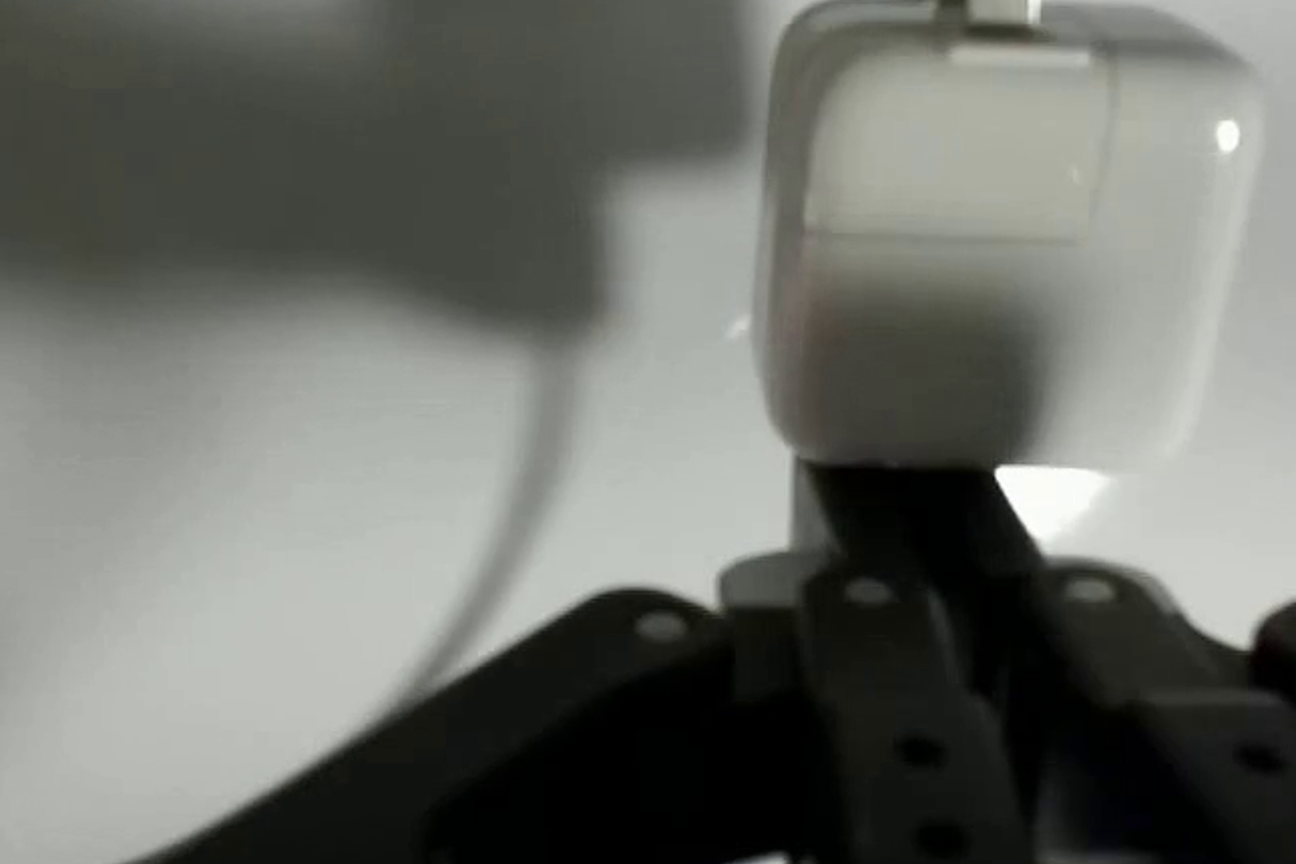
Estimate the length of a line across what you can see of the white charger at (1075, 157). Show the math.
Physical size ≈ 4.6 cm
Edges: (767, 139), (1255, 168)
Apparent size = √((1255 − 767)² + (168 − 139)²) = 489 px
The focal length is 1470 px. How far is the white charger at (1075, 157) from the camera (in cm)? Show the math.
Depth = focal length × physical size ÷ apparent size = 1470 × 4.6 ÷ 489 = 13.8 cm
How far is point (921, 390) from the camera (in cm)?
14.7
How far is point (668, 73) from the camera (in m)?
0.219
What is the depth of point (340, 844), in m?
0.093
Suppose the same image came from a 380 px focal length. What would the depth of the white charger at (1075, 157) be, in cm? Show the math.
Depth = focal length × physical size ÷ apparent size = 380 × 4.6 ÷ 489 = 3.6 cm
